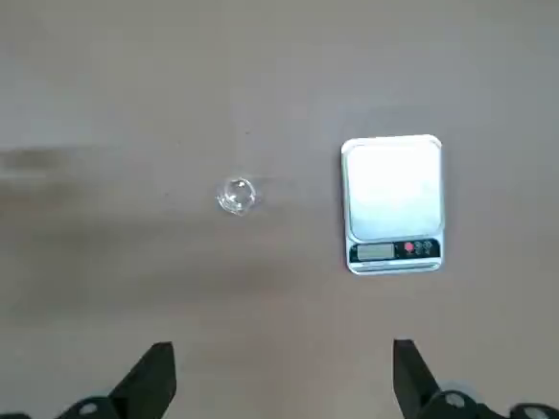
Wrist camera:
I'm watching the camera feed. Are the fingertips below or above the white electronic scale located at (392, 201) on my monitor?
Below
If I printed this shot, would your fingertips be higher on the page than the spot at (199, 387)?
Yes
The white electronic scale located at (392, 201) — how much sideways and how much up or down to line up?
Right: 0.13 metres, up: 0.03 metres
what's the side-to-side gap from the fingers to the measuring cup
Left: 0.10 metres
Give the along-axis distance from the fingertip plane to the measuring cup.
0.42 metres
